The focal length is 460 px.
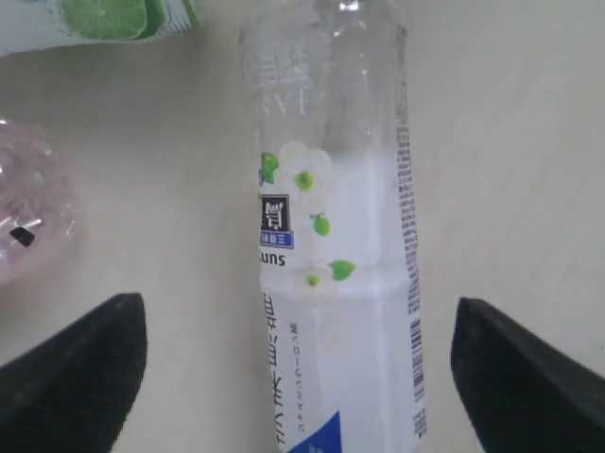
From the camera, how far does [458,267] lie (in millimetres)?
224

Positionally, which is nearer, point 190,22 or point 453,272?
point 190,22

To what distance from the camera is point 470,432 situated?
0.749ft

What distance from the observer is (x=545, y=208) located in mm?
223

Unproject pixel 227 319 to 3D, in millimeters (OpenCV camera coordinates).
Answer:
(-35, 55, 224)

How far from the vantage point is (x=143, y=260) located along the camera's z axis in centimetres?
22.2

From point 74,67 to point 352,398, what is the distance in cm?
18.7

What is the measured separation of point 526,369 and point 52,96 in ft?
0.72

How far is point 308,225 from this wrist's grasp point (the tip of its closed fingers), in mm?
47

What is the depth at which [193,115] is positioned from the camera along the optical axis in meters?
0.22

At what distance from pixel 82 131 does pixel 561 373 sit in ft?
0.69

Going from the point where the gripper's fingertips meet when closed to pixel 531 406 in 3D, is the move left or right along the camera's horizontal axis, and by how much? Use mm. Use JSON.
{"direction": "right", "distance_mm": 40}

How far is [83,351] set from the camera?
8.8 centimetres

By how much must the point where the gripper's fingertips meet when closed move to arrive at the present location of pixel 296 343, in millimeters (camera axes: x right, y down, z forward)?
(-3, 18, 48)

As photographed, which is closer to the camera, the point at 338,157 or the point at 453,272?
the point at 338,157

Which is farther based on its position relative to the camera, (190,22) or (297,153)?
(190,22)

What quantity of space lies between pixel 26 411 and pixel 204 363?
16.2cm

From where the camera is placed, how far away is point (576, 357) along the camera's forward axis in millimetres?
227

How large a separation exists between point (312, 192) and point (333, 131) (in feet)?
0.07

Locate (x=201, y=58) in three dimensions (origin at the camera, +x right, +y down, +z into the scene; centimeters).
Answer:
(-4.6, -6.8, 21.8)

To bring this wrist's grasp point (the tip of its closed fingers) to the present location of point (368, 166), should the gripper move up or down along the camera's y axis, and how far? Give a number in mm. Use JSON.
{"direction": "up", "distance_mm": 45}

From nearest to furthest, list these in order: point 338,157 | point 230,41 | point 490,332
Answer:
point 490,332
point 338,157
point 230,41

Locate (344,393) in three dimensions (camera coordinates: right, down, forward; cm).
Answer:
(1.5, 6.6, 16.4)

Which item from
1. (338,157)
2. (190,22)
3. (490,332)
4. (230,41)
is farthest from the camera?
(230,41)

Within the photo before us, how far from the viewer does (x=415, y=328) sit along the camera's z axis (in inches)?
6.99

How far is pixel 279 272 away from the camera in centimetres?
16.8

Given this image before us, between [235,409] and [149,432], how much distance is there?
43 mm
